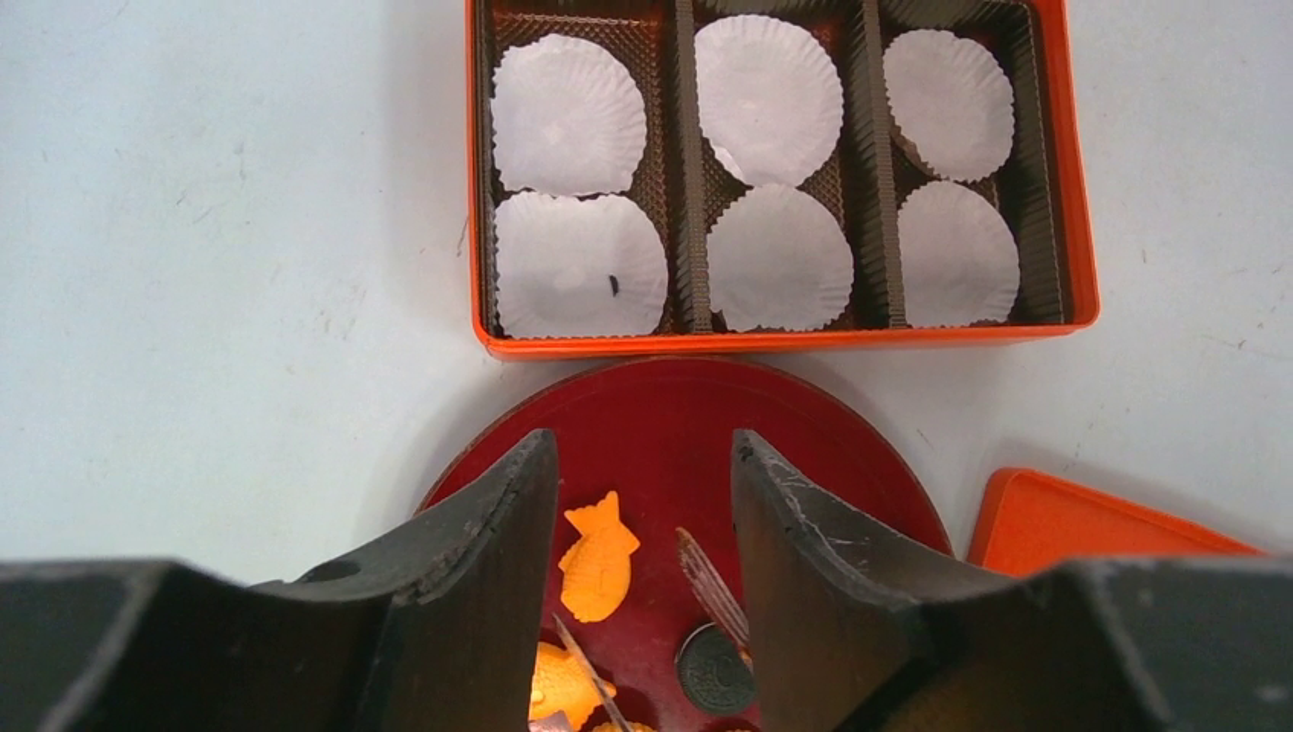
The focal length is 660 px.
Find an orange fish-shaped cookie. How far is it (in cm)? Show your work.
Location: (595, 563)
Edges: (591, 621), (606, 496)
Span in pixels = √((606 - 591)² + (621 - 496)²) = 126 px
Actual span ≈ 6.2 cm
Distance from the camera = focal length × actual span / span in pixels = 660 × 6.2 / 126 = 32.5 cm
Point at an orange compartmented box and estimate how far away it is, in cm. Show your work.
Location: (685, 189)
Edges: (470, 180), (1082, 167)
Span in pixels = √((1082 - 470)² + (180 - 167)²) = 612 px
Actual span ≈ 32.0 cm
Distance from the camera = focal length × actual span / span in pixels = 660 × 32.0 / 612 = 34.5 cm
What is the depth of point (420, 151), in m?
0.347
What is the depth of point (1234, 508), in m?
0.411
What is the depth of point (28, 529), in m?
0.301
